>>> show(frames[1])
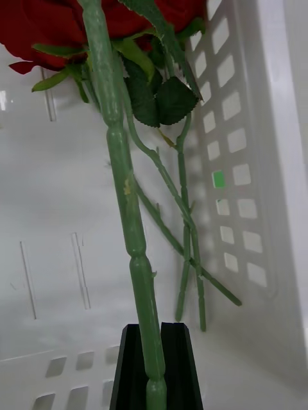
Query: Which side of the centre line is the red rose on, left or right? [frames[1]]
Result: left
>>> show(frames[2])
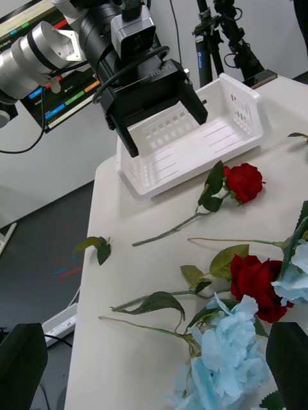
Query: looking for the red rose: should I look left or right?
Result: right
